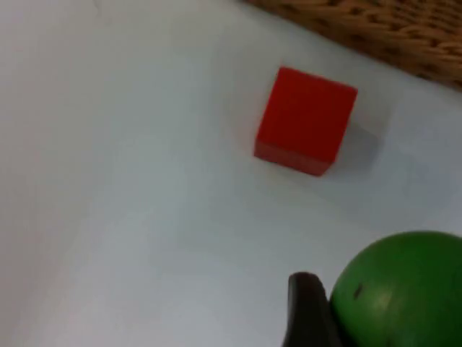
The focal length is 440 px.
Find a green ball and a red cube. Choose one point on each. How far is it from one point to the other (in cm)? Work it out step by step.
Green ball: pixel (397, 298), depth ≈ 8.9 cm
Red cube: pixel (308, 108), depth ≈ 26.2 cm
Gap across the image ≈ 7.0 cm
Depth gap = 26.2 - 8.9 = 17.3 cm
Distance = √(gap across the image² + depth gap²) = √(7.0² + 17.3²) = 18.7 cm
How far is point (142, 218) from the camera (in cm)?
30.2
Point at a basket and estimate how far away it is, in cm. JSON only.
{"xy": [414, 35], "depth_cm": 25.1}
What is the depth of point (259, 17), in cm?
32.4
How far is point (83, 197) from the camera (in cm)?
30.4
